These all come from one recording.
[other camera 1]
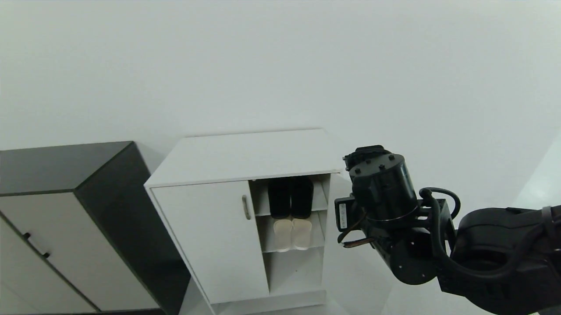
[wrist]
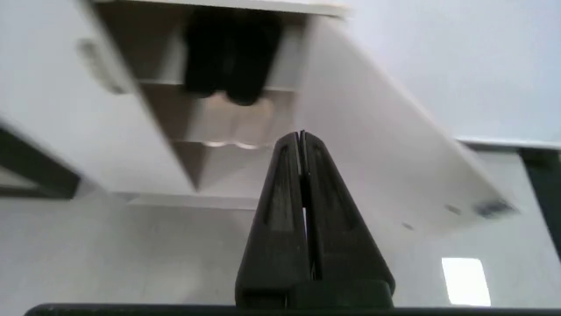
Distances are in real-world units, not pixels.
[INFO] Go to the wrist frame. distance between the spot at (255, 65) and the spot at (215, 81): 80 millimeters
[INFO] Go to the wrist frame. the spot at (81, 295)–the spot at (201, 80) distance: 846 millimeters
